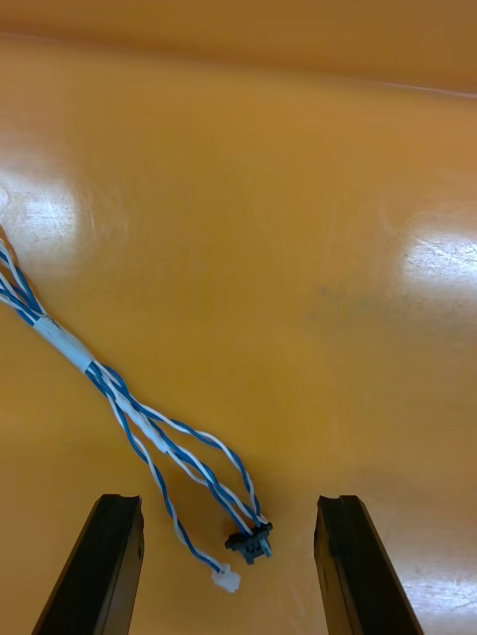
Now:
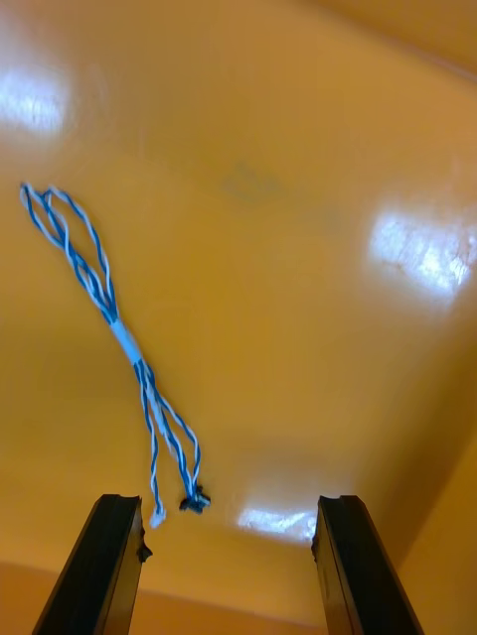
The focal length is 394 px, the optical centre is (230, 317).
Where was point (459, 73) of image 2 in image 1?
out of view
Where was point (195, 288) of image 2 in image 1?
[295, 451]
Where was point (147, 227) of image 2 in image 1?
[221, 392]
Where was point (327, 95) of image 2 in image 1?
[413, 180]
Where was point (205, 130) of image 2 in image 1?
[269, 260]
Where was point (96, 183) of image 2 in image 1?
[149, 353]
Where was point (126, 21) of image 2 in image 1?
[150, 159]
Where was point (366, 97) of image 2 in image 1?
[462, 170]
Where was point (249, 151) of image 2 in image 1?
[330, 270]
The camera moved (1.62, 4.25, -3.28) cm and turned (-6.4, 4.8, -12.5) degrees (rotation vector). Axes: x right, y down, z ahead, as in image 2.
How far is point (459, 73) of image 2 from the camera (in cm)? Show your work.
In image 1: out of view, so can't triangulate
Estimated depth ~ 14.6 cm
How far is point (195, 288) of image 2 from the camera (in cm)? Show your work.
In image 1: (295, 451)
Lens distortion: small
Without the rotation = (295, 451) rotated by (6.4, -4.8, 12.5) degrees = (236, 410)
Shift in y = 410 - 288 = 122 px
Pixels from centre = 410 - 317 = 93 px
Depth = (focal length * move down - pixels from centre * move ahead) / shift = (394 * 4.25 - 93 * (-3.28)) / 122 = (1674.5 - (-305.04)) / 122 = 1979.54 / 122 = 16.2 cm
